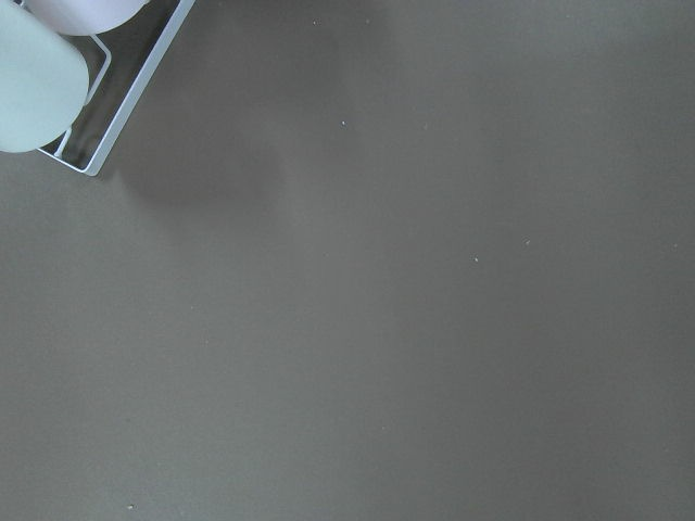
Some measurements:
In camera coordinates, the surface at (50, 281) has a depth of 37.5 centimeters.
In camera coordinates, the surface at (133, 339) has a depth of 37.1 centimeters.
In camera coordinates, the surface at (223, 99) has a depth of 37.5 centimeters.
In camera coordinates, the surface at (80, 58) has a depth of 29.3 centimeters.
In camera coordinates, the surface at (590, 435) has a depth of 36.0 centimeters.
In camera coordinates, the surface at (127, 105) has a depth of 37.1 centimeters.
